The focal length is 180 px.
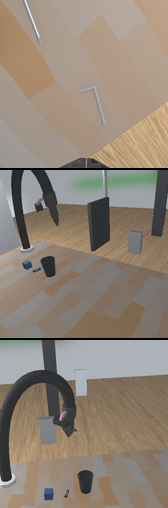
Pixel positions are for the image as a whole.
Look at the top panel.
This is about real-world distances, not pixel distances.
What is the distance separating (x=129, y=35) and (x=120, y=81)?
77 millimetres

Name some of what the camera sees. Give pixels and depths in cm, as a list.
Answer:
- screwdriver (32, 21): 27.2 cm
- hex key (97, 100): 31.7 cm

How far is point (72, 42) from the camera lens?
0.970ft

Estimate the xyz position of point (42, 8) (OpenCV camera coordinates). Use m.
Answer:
(-0.063, -0.115, 0.279)

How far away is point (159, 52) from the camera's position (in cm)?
31.7

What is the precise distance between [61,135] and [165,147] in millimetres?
1098

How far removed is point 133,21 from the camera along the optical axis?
30.0cm

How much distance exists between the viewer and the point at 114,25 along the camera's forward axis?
0.977ft

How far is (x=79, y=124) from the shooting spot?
32.8 centimetres

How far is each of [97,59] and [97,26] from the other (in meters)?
0.05

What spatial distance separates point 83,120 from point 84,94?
4.8cm

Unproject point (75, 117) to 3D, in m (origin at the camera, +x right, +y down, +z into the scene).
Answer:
(-0.015, 0.059, 0.324)

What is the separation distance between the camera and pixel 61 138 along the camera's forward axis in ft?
1.08

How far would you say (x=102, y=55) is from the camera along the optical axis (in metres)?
0.31

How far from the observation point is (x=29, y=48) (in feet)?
0.95
